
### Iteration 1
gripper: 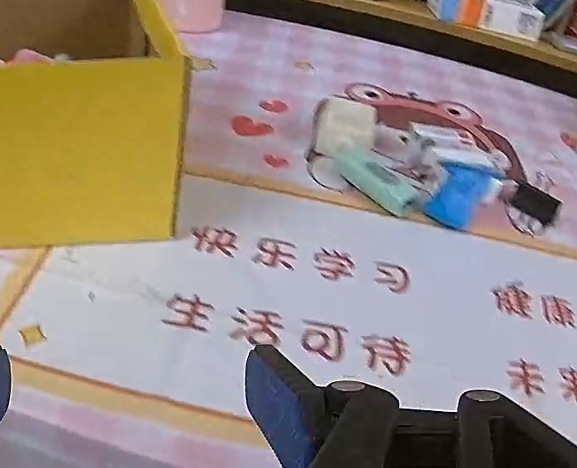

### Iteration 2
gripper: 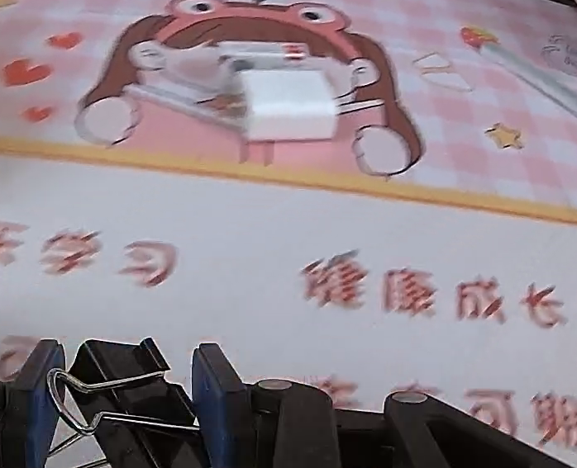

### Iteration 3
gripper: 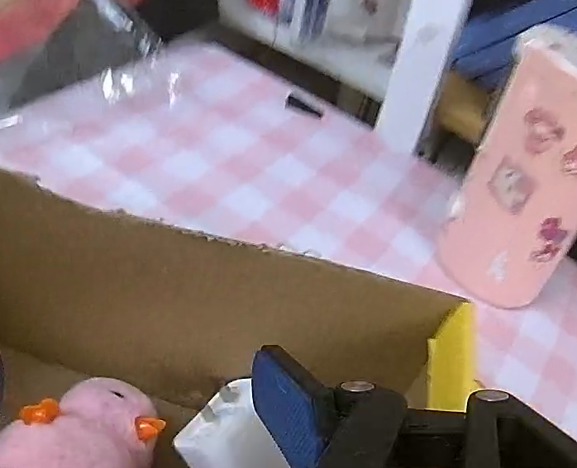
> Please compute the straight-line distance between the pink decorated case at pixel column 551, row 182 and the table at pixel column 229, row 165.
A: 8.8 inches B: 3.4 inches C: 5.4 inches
A
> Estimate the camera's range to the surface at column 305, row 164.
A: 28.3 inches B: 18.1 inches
B
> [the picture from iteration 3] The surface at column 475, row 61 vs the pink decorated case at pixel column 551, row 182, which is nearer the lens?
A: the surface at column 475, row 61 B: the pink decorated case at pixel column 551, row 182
B
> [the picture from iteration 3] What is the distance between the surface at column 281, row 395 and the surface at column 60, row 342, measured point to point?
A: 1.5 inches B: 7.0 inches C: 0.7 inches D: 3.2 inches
B
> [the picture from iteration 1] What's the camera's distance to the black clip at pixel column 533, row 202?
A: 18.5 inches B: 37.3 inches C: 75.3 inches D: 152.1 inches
A
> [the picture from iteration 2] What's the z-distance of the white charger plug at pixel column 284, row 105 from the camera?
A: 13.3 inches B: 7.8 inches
A
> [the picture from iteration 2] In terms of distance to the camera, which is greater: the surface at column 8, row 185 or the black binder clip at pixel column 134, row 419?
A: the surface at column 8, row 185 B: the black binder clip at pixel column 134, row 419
A
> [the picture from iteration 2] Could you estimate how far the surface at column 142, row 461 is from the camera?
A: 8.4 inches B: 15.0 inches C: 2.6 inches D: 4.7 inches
D
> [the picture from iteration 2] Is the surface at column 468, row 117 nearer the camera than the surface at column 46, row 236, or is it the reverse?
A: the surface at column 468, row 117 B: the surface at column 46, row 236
B
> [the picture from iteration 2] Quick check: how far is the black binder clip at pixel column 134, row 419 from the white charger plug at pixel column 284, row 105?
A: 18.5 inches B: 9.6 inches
B
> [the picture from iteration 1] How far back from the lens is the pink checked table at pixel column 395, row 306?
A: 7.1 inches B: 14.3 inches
B
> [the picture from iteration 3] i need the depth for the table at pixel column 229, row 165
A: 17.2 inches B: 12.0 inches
A
